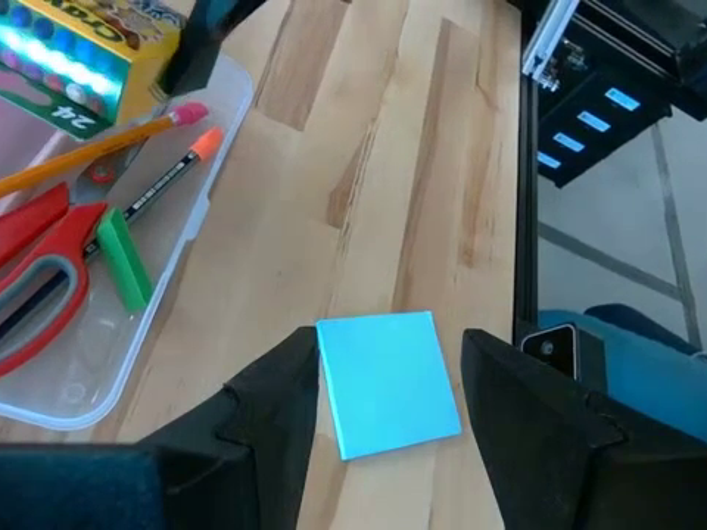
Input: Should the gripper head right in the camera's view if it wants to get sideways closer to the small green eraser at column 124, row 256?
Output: no
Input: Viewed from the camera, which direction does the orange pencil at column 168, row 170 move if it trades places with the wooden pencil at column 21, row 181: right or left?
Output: left
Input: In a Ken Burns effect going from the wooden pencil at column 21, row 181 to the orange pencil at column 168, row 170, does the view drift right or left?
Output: right
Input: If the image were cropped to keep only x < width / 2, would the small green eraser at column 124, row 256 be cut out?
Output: no
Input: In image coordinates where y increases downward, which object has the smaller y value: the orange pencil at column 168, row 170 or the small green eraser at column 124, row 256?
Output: the orange pencil
